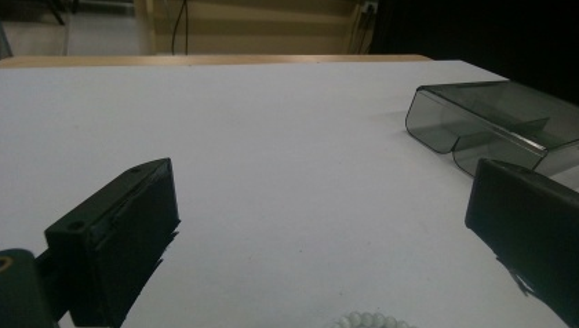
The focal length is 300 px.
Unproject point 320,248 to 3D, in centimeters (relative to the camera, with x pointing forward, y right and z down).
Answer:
(17.3, 1.8, 4.9)

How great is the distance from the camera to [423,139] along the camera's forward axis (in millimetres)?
304

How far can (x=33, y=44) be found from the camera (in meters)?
2.044

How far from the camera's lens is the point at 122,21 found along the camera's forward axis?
8.977 ft

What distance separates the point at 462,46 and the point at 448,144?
44.25 inches

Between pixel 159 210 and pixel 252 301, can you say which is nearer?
pixel 159 210

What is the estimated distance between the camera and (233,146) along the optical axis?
244mm

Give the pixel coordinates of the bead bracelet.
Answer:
[368,320]

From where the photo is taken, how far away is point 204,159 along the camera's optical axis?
223 millimetres

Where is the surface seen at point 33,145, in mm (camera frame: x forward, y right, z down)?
(204, -176, -13)

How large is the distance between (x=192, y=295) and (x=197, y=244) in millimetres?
30

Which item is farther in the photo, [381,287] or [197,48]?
[197,48]

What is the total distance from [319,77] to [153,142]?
0.263 m

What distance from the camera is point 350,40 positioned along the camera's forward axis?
1896 millimetres

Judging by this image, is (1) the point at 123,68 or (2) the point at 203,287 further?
(1) the point at 123,68

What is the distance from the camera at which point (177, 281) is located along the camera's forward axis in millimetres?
142

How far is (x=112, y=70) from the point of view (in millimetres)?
322

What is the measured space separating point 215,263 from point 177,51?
1.504 m
